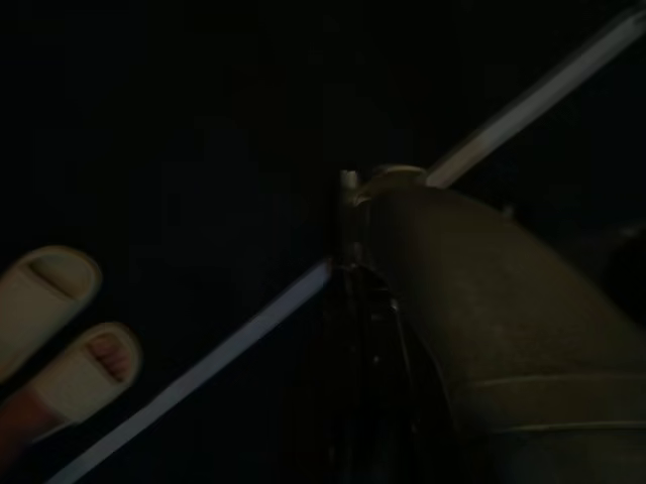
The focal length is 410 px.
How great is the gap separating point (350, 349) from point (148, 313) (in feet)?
1.78

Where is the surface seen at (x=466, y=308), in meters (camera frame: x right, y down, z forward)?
(0.036, 0.018, 0.108)

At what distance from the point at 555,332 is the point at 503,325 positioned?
0.01m

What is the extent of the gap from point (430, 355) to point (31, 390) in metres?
0.62

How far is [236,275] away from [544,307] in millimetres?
498

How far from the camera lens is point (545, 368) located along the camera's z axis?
0.297ft

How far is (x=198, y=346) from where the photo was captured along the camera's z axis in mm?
582

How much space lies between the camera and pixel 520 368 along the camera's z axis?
0.298 ft

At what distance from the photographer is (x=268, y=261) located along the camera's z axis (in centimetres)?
57.3

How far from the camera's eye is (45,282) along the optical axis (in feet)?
1.66

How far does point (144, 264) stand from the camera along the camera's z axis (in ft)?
1.77

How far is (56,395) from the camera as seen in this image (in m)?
0.52

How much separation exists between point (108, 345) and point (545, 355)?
0.58 meters

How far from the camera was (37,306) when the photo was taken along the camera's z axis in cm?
50.5

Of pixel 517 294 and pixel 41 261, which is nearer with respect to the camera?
pixel 517 294

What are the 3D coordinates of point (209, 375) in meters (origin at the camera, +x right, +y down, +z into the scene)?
(-0.173, 0.201, 0.596)

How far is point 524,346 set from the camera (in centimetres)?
9.6

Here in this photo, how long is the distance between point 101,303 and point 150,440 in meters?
0.23

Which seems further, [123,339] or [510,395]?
[123,339]

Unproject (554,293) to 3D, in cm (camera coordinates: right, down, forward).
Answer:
(6.2, 1.5, 11.2)

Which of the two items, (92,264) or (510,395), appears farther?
(92,264)
